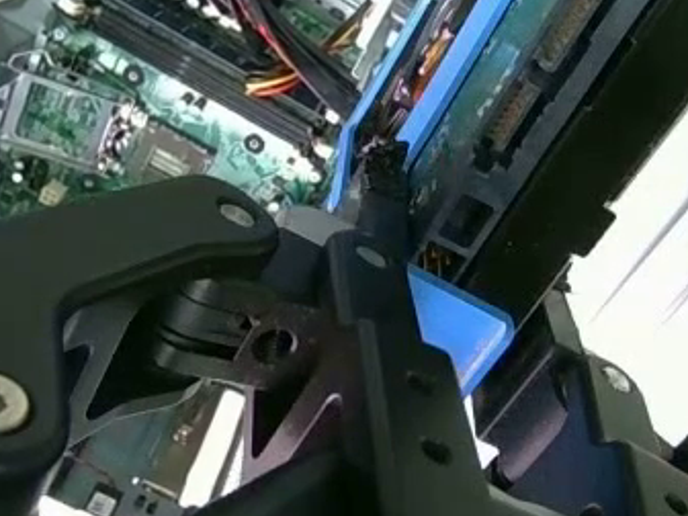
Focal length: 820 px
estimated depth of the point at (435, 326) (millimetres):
124
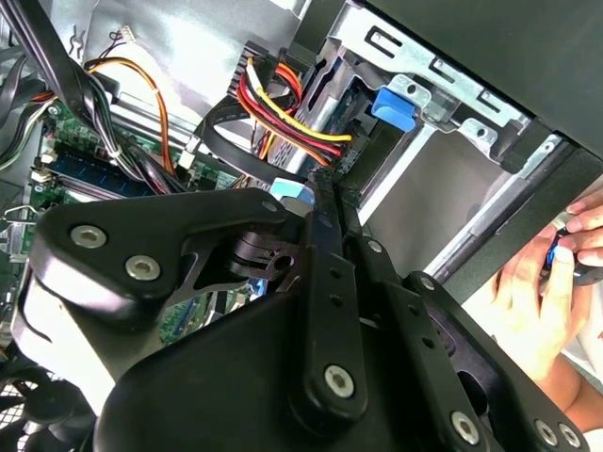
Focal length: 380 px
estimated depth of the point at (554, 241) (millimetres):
360
